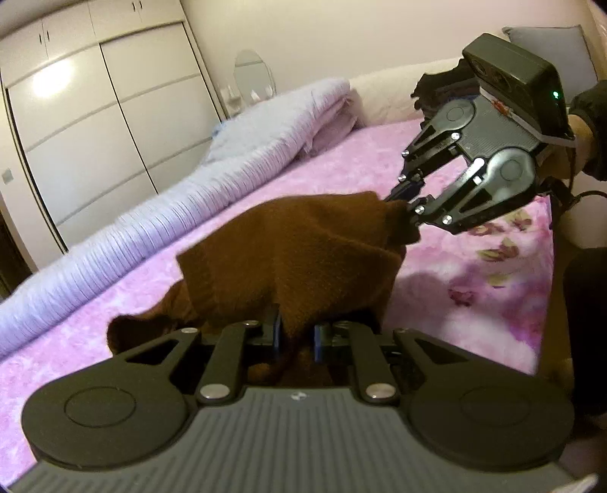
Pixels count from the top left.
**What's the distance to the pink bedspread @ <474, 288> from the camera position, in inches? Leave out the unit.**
9.4

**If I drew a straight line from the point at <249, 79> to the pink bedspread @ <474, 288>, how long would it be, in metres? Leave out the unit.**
2.102

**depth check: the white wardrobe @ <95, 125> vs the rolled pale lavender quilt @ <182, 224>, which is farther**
white wardrobe

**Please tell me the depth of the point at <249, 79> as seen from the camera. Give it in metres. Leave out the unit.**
1.840

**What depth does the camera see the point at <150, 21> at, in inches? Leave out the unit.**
61.5

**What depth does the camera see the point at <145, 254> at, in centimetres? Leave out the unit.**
71.3

